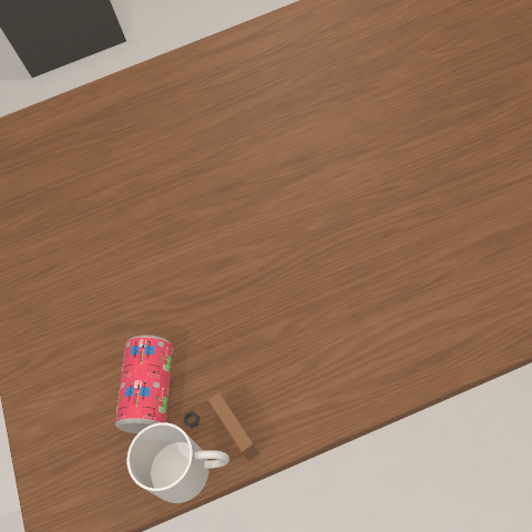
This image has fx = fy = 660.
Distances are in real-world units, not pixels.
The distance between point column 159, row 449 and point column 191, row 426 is 5.2 centimeters.
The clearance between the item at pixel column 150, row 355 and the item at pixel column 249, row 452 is 6.2 centimeters.
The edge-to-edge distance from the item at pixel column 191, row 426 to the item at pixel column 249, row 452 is 2.4 centimeters.
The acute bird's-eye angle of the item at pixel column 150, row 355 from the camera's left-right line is 89°.
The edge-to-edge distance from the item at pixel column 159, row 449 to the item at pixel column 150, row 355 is 1.2 centimeters.
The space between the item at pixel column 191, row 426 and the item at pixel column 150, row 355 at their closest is 2.4 centimeters.
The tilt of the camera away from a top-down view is 29°.
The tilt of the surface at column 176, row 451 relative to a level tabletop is 0°.
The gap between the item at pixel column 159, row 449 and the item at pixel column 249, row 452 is 1.6 centimeters.
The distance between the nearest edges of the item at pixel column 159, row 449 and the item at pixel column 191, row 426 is 1.7 centimeters.
